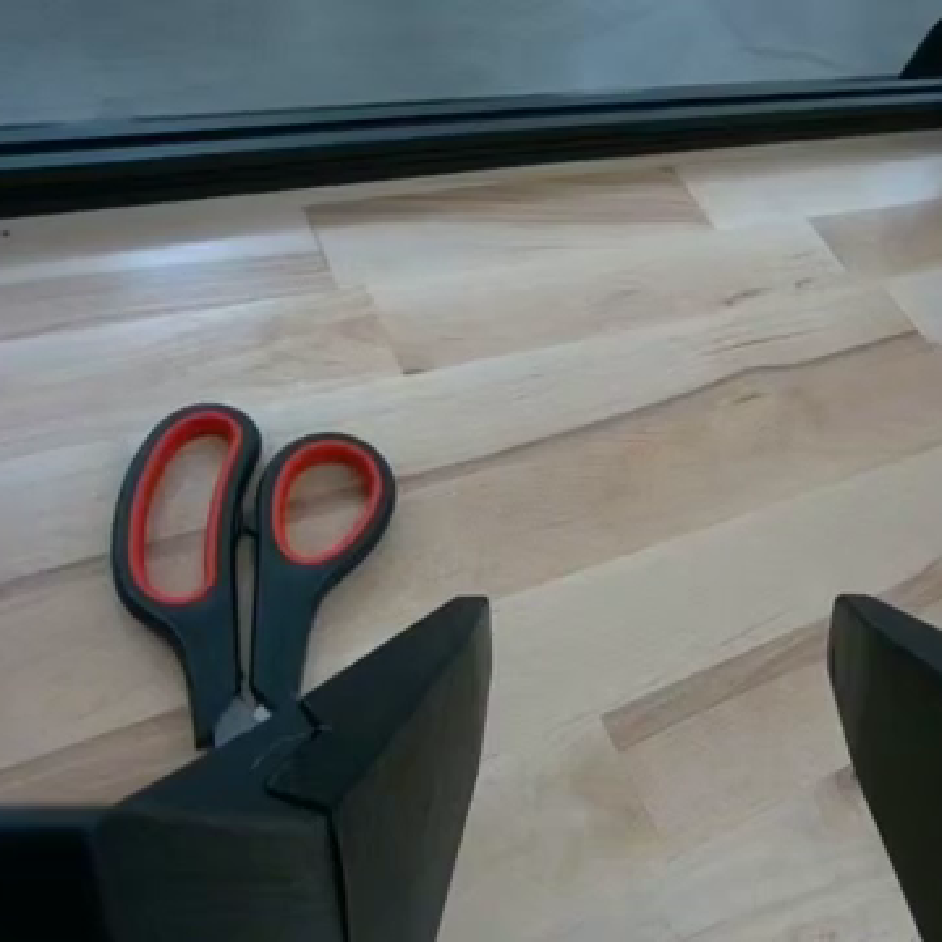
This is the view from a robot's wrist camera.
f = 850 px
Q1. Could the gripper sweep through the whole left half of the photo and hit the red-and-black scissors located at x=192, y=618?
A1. yes

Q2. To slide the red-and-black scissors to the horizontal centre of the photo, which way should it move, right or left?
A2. right

